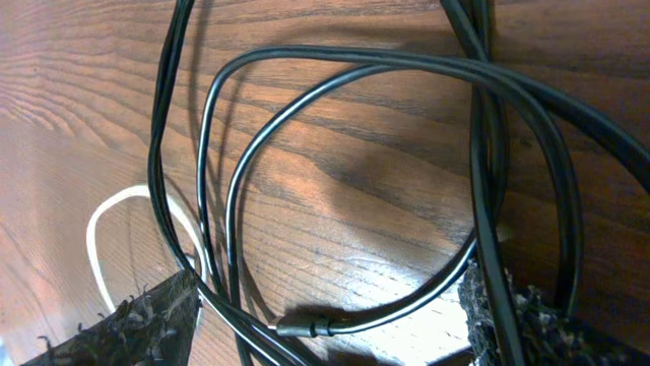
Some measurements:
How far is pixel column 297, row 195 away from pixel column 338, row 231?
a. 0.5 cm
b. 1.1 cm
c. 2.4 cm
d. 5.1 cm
c

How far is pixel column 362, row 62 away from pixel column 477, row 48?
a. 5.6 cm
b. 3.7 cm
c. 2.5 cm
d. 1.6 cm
b

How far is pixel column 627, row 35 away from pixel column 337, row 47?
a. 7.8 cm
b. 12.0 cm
a

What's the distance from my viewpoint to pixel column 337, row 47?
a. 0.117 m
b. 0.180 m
a

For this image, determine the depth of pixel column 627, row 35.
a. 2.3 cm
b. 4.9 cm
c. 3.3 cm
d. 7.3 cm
d

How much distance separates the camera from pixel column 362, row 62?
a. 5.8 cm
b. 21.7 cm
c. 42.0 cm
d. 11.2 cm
d

